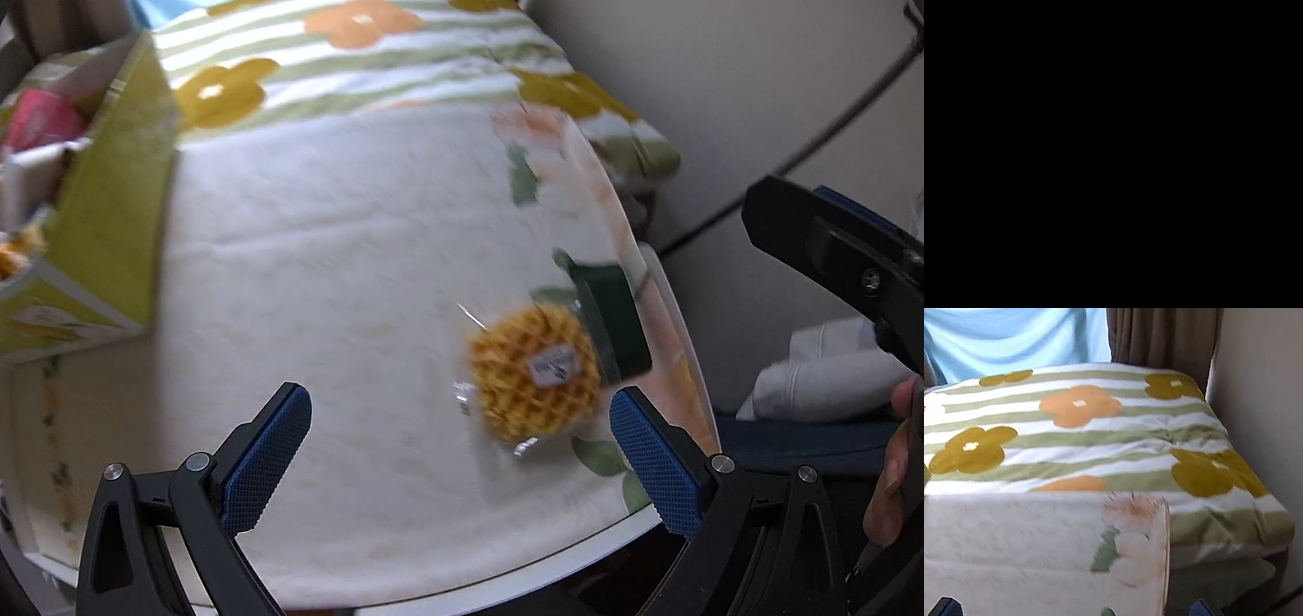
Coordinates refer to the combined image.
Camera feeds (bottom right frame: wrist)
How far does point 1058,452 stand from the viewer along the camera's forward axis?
0.79 meters

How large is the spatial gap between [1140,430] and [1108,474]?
277 millimetres

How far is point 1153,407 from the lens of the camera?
970mm

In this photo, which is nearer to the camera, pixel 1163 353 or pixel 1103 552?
pixel 1103 552

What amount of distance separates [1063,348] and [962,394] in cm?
63.2

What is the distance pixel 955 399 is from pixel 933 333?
65.2 cm

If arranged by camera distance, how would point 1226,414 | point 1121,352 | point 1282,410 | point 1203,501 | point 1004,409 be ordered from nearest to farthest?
1. point 1203,501
2. point 1282,410
3. point 1004,409
4. point 1226,414
5. point 1121,352

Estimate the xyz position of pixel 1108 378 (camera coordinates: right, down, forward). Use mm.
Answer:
(-13, -354, 1131)

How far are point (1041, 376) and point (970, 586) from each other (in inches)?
40.14

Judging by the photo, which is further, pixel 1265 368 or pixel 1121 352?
pixel 1121 352

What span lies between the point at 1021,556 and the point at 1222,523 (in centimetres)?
40.6

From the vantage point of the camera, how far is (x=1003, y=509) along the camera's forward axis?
0.39 metres

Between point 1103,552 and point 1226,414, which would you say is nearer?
point 1103,552

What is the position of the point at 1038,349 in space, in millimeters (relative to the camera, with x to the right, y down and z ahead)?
(-397, -656, 1436)

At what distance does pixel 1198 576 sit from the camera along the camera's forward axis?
1.790 feet

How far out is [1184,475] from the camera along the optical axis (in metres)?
0.63

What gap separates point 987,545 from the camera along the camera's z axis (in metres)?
0.34

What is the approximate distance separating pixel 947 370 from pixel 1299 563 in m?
1.93

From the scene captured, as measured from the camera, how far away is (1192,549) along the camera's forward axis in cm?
52.2

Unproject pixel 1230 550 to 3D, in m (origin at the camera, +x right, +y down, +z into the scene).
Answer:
(0.247, 0.168, 0.514)

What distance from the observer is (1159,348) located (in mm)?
1301

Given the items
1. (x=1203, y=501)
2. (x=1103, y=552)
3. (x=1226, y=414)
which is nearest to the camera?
(x=1103, y=552)

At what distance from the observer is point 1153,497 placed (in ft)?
1.33
